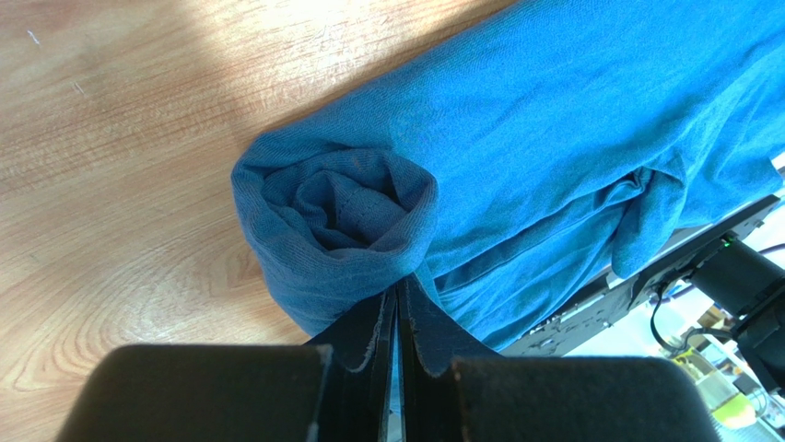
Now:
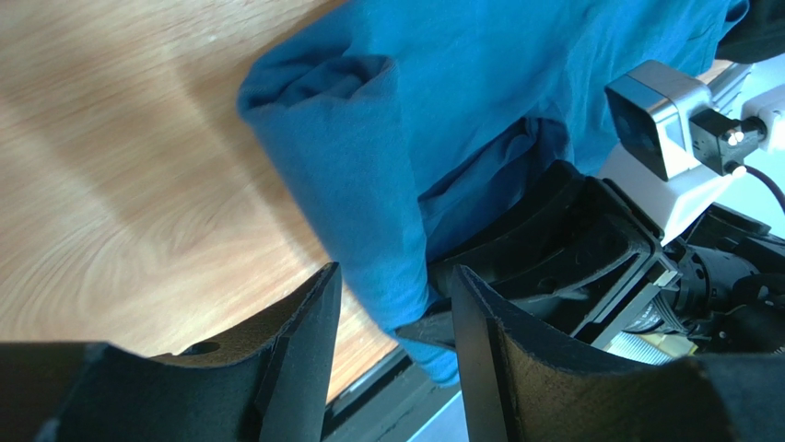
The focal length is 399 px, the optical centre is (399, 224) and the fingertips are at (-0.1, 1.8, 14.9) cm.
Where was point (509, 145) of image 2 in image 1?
[611, 192]
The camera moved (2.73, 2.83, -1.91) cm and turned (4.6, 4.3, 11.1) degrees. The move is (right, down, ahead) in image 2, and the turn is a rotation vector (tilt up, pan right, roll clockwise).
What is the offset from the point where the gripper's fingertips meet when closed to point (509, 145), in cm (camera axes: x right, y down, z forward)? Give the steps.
Same point in image 1: (611, 192)
Lens distortion: small
Corrected for the turn = (611, 192) rotated by (-4.6, -4.3, -11.1) degrees = (566, 189)
Parallax in x = 566 - 509 = 57 px
Pixels from centre = 566 - 399 = 167 px
Depth = (focal length · move right - pixels from centre · move ahead) / parallax = (399 · 2.73 - 167 · (-1.91)) / 57 = (1089.27 - (-318.97)) / 57 = 1408.24 / 57 = 24.7 cm
Right of the camera = (x - centre x) · depth / focal length = (509 - 399) · 24.7 / 399 = 6.8 cm
Down from the camera = (y - centre y) · depth / focal length = (145 - 224) · 24.7 / 399 = -4.9 cm
Offset = (right, down, depth) - fingertips = (6.8, -4.9, 24.7) - (-0.1, 1.8, 14.9) = (6.9, -6.7, 9.8) cm
Between the fingers? no
